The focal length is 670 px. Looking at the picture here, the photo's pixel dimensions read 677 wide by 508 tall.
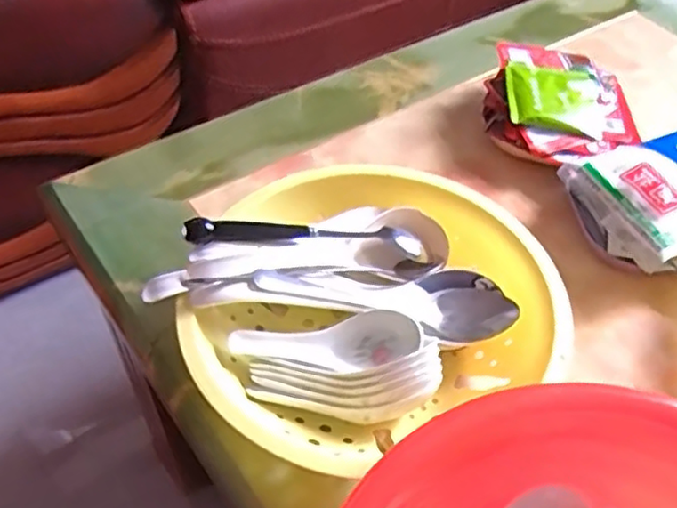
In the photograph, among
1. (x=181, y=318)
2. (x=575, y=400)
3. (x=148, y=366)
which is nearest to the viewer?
(x=575, y=400)

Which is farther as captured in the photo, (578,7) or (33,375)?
(33,375)

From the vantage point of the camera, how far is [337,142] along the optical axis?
0.658m

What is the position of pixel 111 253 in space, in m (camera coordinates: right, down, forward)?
(-0.187, 0.000, 0.559)

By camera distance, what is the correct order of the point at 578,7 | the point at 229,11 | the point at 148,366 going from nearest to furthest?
the point at 148,366 → the point at 578,7 → the point at 229,11

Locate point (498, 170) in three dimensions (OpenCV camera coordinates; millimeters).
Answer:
(151, -78, 644)

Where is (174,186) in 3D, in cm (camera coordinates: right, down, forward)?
(-14.5, -5.9, 60.7)

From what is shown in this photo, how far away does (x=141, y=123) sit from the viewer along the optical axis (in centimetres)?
104.8

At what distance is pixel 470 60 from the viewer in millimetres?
764

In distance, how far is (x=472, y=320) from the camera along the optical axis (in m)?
0.471

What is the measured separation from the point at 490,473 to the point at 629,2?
70.7 cm

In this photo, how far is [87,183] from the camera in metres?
0.606

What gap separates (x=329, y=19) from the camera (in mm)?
1121

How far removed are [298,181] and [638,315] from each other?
28.3cm

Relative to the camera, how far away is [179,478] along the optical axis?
0.900 metres

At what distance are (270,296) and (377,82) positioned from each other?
35.8cm

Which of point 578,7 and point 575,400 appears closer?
point 575,400

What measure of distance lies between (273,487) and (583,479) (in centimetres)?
19.0

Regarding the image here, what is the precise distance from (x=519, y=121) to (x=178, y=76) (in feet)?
1.971

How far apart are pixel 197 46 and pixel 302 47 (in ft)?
0.608

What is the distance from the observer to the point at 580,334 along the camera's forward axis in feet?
1.675

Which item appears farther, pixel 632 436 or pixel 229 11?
pixel 229 11

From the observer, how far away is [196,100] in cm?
107.9
